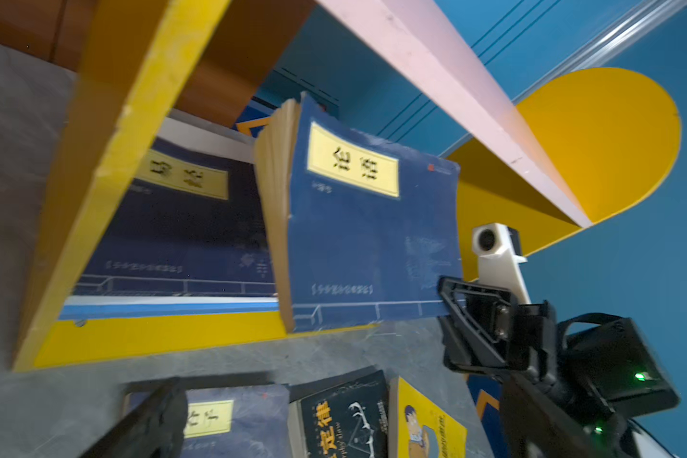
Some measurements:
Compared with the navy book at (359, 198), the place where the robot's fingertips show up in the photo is lower.
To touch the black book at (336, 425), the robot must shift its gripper 0.4 inches left, 14.9 inches down and 8.9 inches forward.
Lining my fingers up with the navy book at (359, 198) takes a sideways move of 0.5 inches right.
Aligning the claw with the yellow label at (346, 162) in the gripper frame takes 0.1 inches right and 0.6 inches up.
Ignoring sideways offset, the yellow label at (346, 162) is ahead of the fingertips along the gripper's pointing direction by 6.1 inches.
